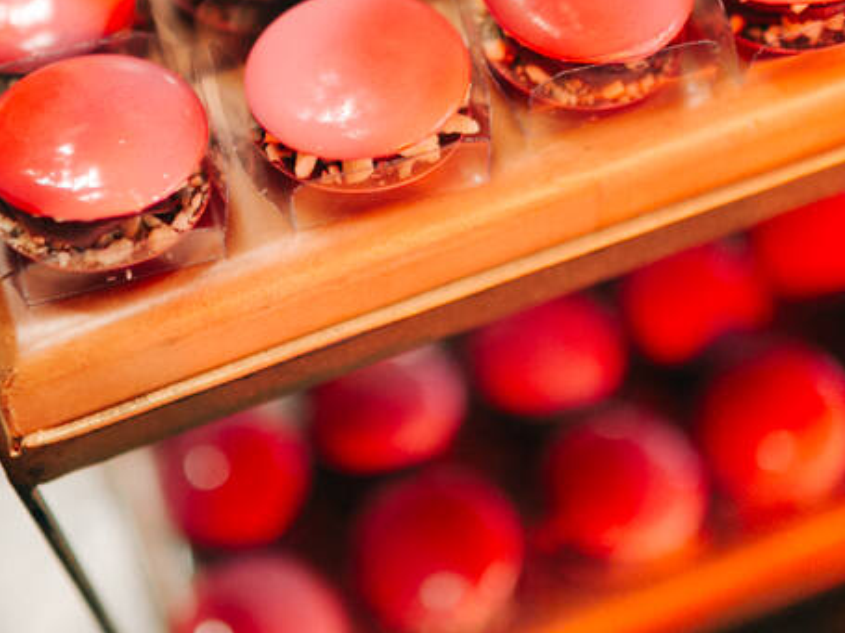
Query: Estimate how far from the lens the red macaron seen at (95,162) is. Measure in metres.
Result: That's 0.311 metres.
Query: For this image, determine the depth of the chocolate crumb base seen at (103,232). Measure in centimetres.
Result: 31.4 centimetres.
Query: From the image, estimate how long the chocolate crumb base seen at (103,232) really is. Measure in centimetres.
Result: 3.0 centimetres, roughly.
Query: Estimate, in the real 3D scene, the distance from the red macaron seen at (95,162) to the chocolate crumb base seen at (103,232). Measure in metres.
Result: My estimate is 0.011 metres.
